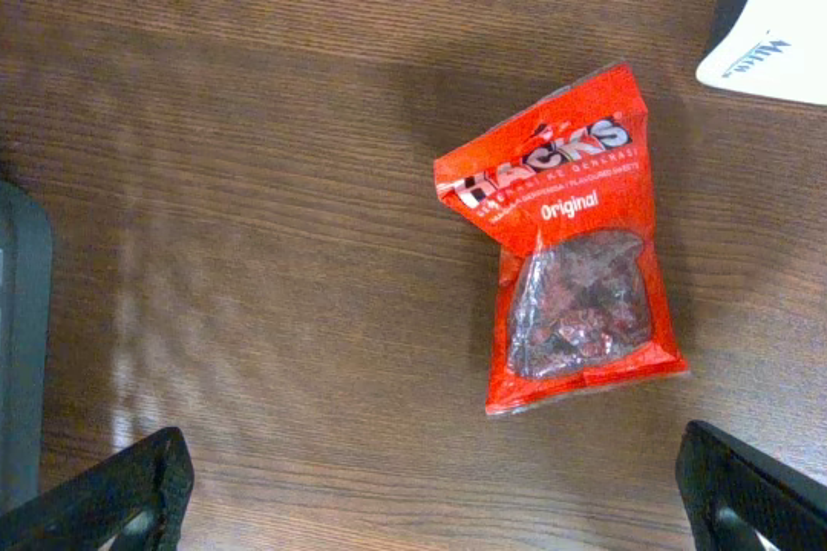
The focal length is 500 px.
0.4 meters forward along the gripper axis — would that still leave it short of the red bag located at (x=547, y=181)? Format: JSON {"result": false}
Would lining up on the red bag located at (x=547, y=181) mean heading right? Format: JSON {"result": true}
